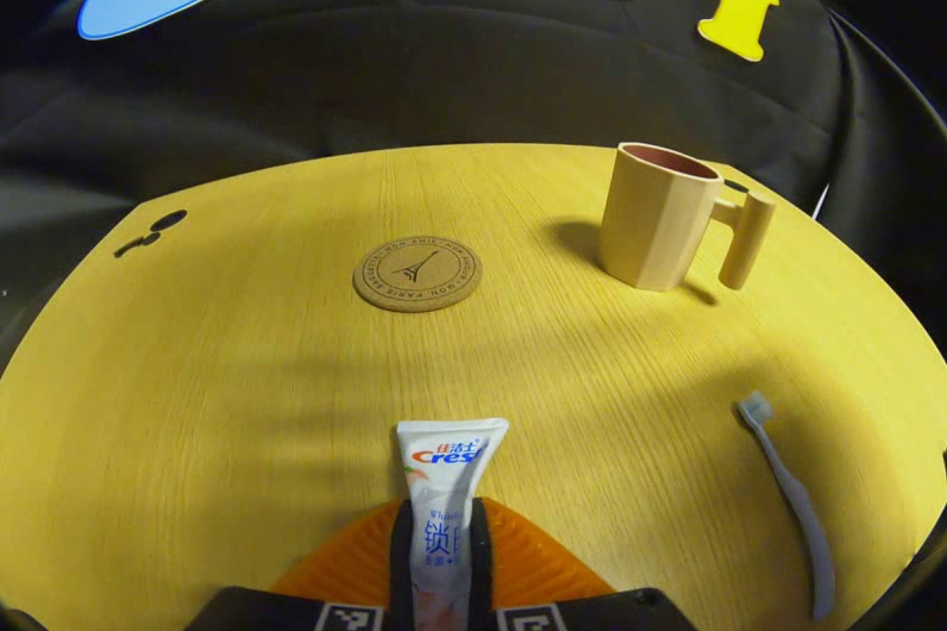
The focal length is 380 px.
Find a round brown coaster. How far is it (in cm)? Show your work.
Position in the image: (418, 273)
Endpoints: (355, 273), (481, 273)
Apparent span = 481 - 355 = 126 px
Real span ≈ 9.3 cm
Depth = focal length × real span / apparent span = 380 × 9.3 / 126 = 28.0 cm
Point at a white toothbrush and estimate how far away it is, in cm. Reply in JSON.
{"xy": [757, 410], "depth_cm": 16.5}
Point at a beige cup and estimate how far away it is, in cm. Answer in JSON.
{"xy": [666, 183], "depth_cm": 18.9}
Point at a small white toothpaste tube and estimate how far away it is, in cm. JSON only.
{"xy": [444, 445], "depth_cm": 15.9}
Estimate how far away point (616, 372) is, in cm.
20.0
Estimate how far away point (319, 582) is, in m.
0.079
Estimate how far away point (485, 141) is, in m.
0.505
